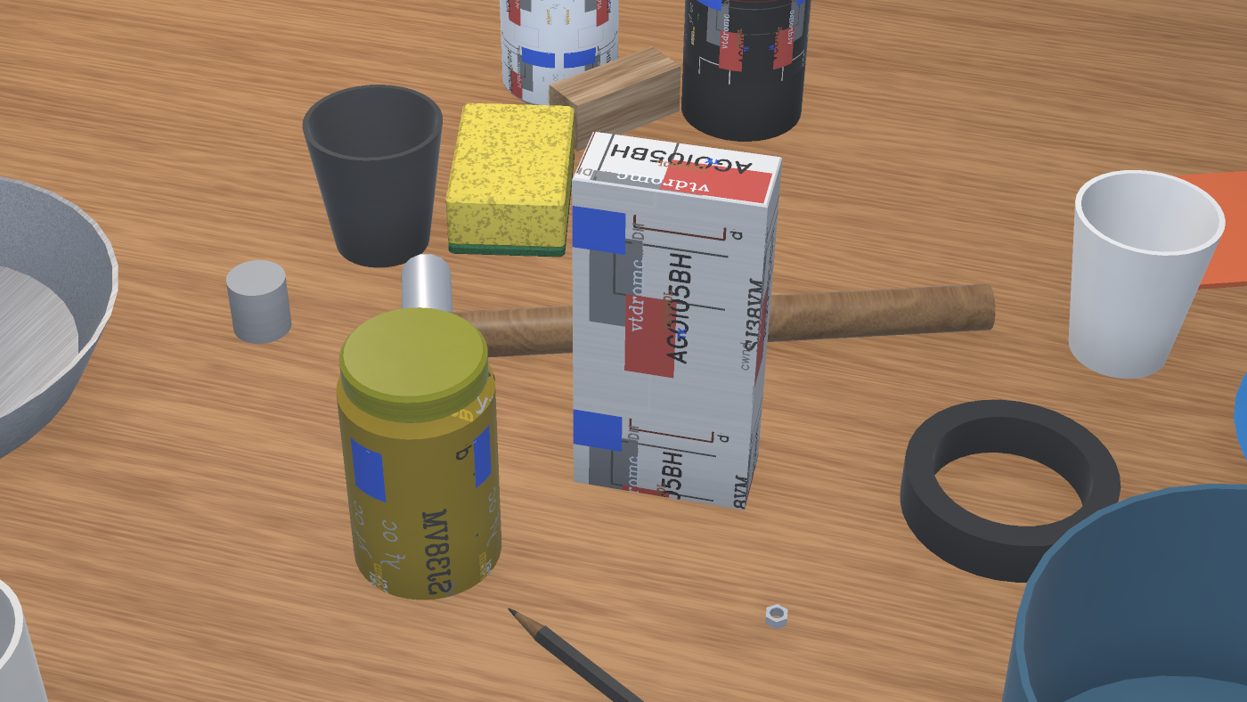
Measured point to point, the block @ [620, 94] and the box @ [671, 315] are 33.3 cm apart.
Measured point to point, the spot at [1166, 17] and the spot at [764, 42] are 33.7 cm apart.
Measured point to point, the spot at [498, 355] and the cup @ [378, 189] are 11.3 cm apart.
